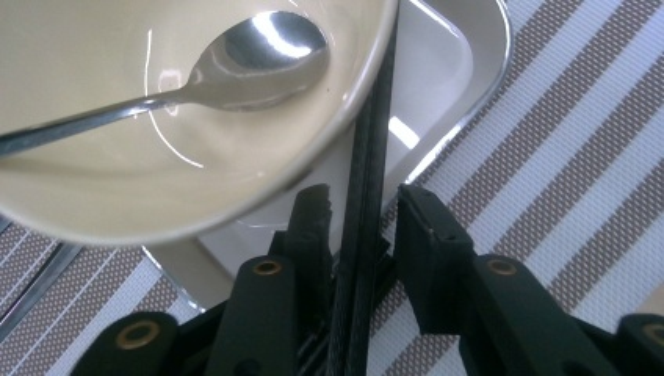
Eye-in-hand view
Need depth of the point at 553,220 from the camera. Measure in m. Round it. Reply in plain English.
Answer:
I'd say 0.12 m.
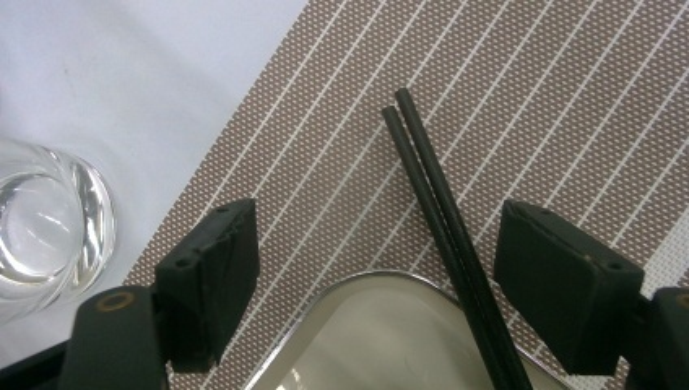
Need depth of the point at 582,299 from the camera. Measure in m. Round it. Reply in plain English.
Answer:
I'd say 0.07 m.
